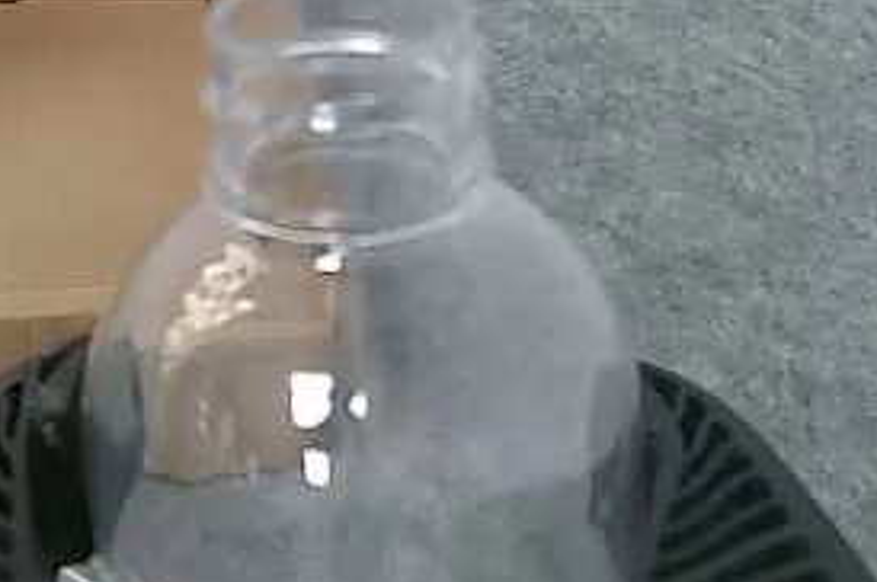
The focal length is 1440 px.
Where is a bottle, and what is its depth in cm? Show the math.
Position in the image: (366, 391)
Edge pixels: (88, 412), (635, 412)
Size in the image = 635 - 88 = 547 px
Real size ~ 4.4 cm
Depth = focal length * real size / size in the image = 1440 * 4.4 / 547 = 11.6 cm
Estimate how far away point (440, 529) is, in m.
0.112
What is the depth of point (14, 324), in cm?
31.1
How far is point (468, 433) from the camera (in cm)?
11.1
